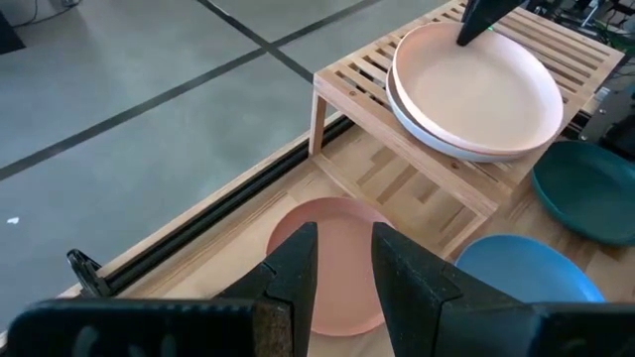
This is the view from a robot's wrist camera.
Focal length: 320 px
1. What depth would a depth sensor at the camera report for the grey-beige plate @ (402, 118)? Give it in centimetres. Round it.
33
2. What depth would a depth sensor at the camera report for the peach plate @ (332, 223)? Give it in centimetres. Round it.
47
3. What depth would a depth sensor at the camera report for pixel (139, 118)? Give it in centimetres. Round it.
172
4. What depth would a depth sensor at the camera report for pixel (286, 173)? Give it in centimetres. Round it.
51
